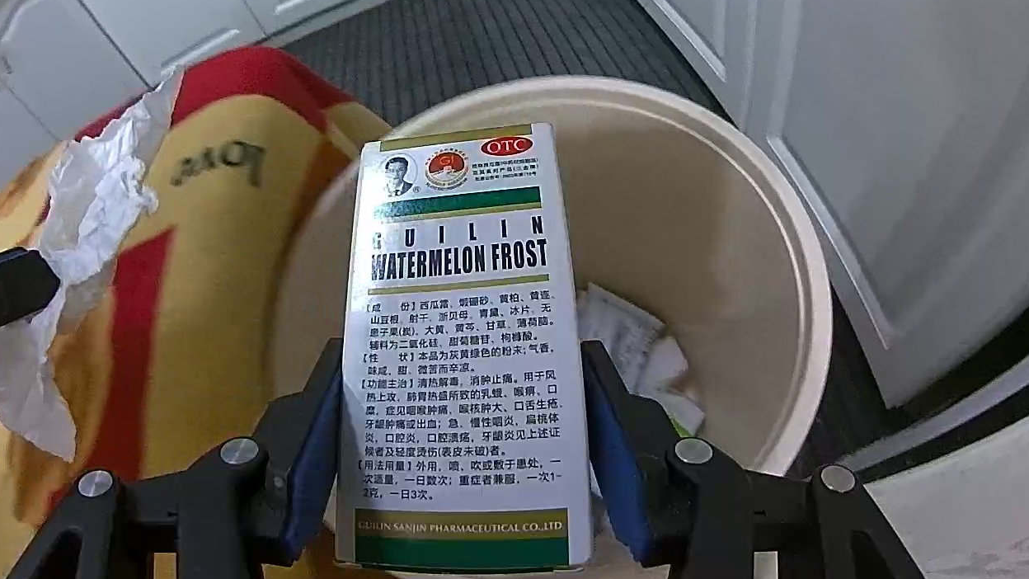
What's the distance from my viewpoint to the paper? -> 0.123 metres
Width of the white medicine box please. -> 0.049 metres
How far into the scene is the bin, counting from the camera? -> 0.197 metres
